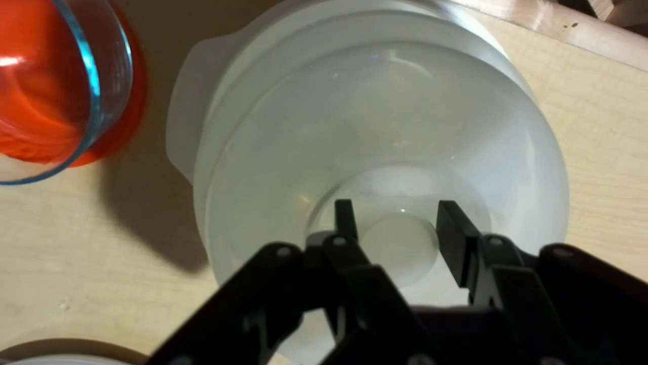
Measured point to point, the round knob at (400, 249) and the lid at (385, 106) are 6.5cm apart.
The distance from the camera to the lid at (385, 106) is 15.3cm.
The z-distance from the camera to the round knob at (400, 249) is 17.1cm.
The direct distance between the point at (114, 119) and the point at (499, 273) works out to 27.8cm.
